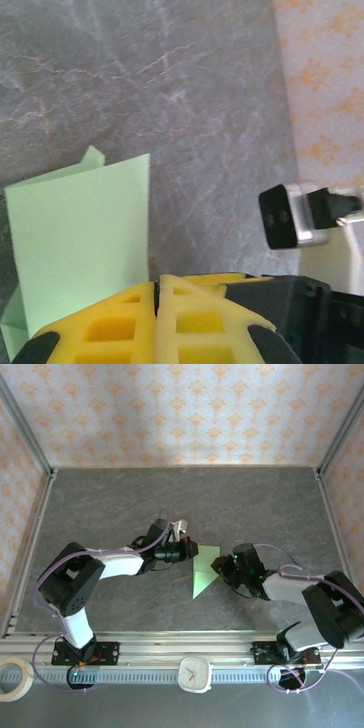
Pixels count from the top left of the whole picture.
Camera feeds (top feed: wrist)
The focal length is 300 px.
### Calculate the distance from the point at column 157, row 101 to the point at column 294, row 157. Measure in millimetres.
Straight line: 375 millimetres.

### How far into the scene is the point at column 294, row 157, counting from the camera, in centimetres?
Estimated at 53.3 centimetres.

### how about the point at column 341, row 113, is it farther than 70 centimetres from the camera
no

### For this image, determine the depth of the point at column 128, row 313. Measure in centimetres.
About 7.1 centimetres from the camera.

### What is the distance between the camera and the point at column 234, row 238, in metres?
Around 0.313 metres.

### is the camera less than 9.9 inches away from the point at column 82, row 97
yes

